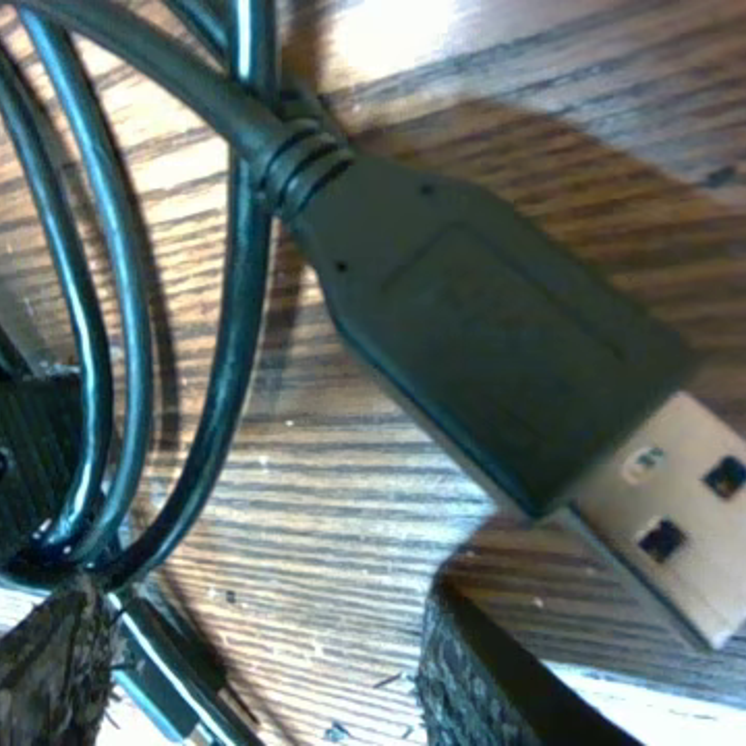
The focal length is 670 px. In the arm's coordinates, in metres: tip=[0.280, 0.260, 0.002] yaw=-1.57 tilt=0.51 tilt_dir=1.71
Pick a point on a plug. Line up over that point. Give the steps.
Plug: pixel (527, 363)
Going straight down, the gripper lands at: (315, 559)
Error right in the image ≈ 0.027 m
Error up in the image ≈ 0.049 m
Image right, in the arm's axes = (cos(yaw), sin(yaw)) = (cos(-1.57), sin(-1.57)) = (0.001, -1.000)
Image up, in the arm's axes = (-sin(yaw), cos(yaw)) = (1.000, 0.001)
Move = error right × image right + error up × image up = 0.027 × (0.001, -1.000) + 0.049 × (1.000, 0.001) = (0.049, -0.027) m
Goal = tip + move = (0.280, 0.260) + (0.049, -0.027) = (0.329, 0.233) m
Distance to move = √(0.049² + (-0.027)²) = 0.056 m
Lined up before moving (within 0.02 m)? 0.056 ≥ 0.02, so no
